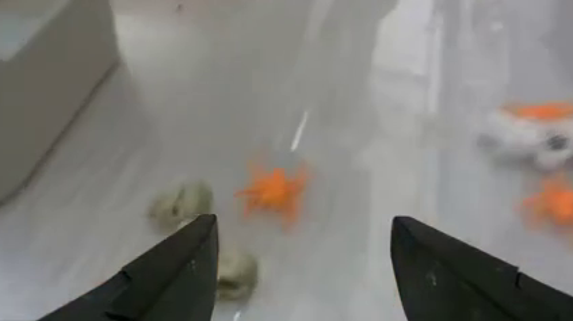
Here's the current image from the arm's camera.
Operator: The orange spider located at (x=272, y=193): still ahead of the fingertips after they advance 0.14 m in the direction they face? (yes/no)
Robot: No.
